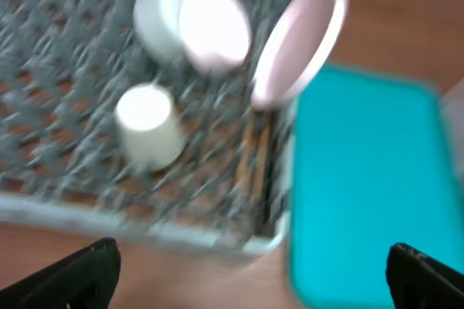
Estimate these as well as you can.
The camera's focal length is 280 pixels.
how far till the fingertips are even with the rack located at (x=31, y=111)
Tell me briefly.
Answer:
0.298 m along the approach axis.
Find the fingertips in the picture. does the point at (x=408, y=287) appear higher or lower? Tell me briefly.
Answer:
In the picture, the point at (x=408, y=287) appears lower than the fingertips.
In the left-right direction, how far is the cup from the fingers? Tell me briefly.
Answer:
Roughly 0.115 m left.
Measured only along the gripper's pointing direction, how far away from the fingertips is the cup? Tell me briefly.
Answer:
0.209 m ahead.
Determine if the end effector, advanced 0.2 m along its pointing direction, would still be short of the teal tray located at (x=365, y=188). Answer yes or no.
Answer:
yes
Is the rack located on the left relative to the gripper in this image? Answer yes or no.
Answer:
yes
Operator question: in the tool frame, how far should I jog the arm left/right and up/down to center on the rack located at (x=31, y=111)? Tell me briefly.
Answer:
The gripper should go 0.308 m left and 0.042 m down.
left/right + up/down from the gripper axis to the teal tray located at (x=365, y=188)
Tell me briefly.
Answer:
Shift 0.181 m right and 0.177 m down.
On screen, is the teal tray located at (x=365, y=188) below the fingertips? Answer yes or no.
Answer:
No.
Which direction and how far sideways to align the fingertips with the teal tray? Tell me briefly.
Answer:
About 0.181 m right.
